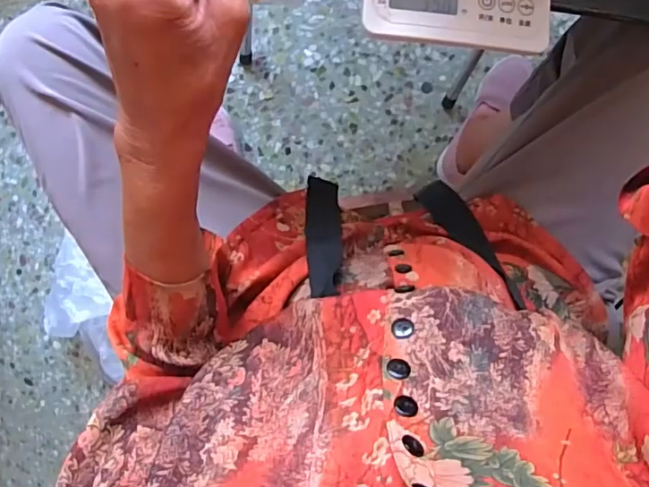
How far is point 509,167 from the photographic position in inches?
18.89

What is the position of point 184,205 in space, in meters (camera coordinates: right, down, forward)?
(-0.072, -0.018, 0.279)

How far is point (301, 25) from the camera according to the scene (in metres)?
0.84

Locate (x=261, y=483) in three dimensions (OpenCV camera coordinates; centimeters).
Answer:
(-3.3, 11.9, 25.4)

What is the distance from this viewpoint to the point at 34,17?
417 millimetres

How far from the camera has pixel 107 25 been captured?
0.664ft

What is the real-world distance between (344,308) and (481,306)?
3.30 inches

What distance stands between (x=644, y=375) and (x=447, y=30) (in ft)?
0.85

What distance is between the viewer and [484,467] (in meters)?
0.23

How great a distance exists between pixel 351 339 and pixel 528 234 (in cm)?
22.9

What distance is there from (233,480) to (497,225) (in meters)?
0.32

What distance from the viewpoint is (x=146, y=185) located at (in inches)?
10.45

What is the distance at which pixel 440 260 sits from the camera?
1.340 ft

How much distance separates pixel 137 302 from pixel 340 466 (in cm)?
15.9

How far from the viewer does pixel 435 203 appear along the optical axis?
0.54 metres

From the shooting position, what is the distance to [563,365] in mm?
313

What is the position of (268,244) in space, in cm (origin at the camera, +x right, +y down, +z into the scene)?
(-4.8, 0.1, 47.7)
